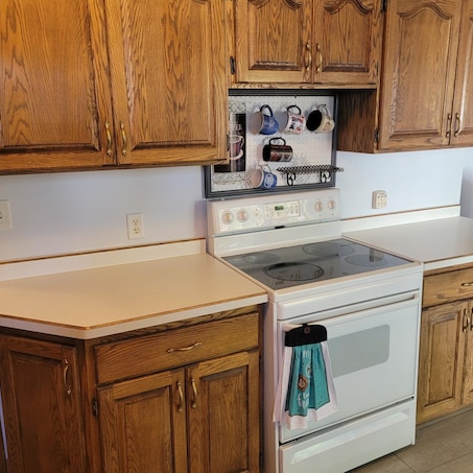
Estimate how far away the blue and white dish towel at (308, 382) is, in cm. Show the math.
Edge pixels: (303, 323), (303, 428)
True size ≈ 39.6 cm
Apparent size = 428 - 323 = 105 px
Focal length ≈ 460 px
Depth = focal length · true size / apparent size = 460 · 39.6 / 105 = 173.5 cm
